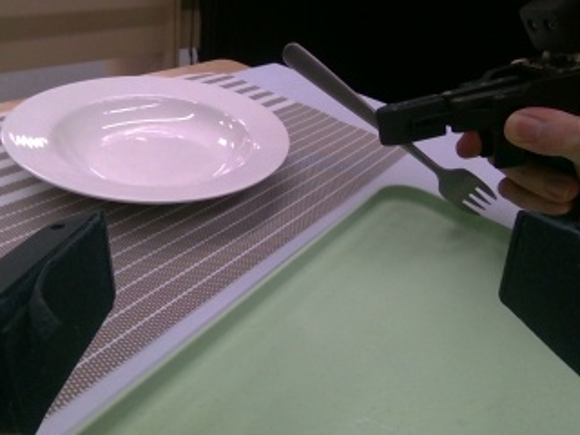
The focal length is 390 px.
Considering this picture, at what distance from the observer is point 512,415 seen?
7.71 inches

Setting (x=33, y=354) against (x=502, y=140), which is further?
(x=502, y=140)

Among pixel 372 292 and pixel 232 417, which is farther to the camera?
pixel 372 292

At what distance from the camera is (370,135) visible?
451 millimetres

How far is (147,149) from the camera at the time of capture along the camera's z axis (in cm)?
32.7

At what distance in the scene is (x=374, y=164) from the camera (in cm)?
39.6

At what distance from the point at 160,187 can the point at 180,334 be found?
0.326 ft

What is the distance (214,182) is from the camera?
0.267 m

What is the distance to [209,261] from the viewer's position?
0.245 m

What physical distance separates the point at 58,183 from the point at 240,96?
205mm

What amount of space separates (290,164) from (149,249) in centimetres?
16.6

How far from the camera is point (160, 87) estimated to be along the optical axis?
1.232ft

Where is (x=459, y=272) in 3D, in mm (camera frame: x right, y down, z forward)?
(115, 38, 276)

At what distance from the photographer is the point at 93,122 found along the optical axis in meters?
0.326

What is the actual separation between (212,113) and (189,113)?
2.4 centimetres

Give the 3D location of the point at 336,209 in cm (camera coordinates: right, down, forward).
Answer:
(3.6, -0.7, 31.9)

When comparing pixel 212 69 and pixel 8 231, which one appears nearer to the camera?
pixel 8 231
